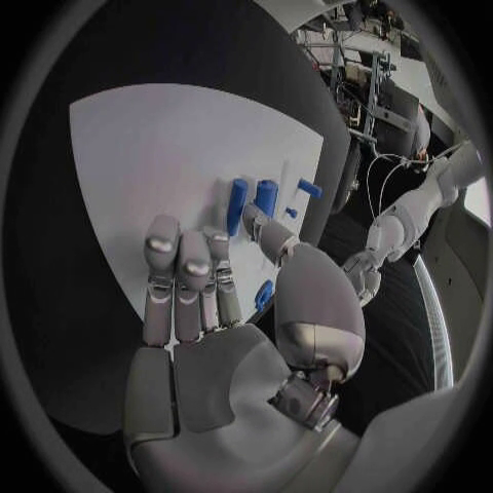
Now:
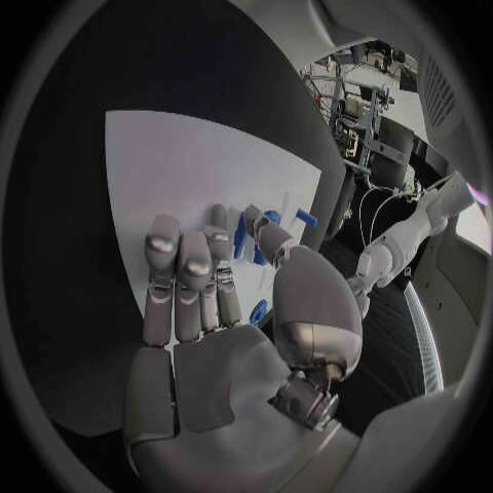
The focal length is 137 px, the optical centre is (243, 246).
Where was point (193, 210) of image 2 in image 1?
[176, 193]
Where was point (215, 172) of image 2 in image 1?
[197, 146]
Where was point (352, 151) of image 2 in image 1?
[356, 119]
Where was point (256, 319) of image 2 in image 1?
[261, 301]
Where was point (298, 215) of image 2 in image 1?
[300, 185]
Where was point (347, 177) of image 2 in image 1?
[352, 145]
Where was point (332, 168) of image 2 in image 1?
[335, 136]
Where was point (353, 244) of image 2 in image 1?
[362, 217]
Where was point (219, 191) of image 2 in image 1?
[205, 167]
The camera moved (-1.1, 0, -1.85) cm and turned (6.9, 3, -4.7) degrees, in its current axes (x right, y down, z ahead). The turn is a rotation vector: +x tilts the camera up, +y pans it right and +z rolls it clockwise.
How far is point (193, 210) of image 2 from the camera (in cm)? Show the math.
Same point in image 1: (176, 193)
Lens distortion: too large to triangulate
Estimated depth ~ 12.0 cm
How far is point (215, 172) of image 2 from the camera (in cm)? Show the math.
Same point in image 1: (197, 146)
Lens distortion: too large to triangulate
Estimated depth ~ 11.9 cm
